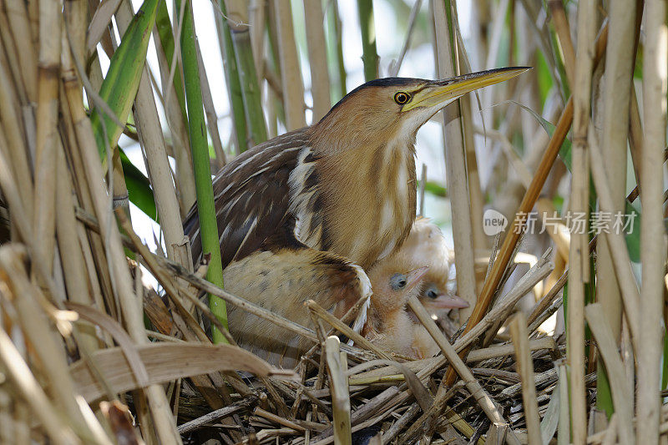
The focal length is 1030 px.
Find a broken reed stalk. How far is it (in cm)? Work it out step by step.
Position in the image: (526, 207)
Opposite edges: (448, 382), (606, 24)
Apparent size = sqrt((606 - 448)^2 + (382 - 24)^2) = 391 px
Actual size: about 19.0 cm
Depth = focal length * actual size / apparent size = 1030 * 19.0 / 391 = 50.1 cm
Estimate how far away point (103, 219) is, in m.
0.467
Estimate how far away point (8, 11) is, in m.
0.453
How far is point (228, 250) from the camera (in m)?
0.695
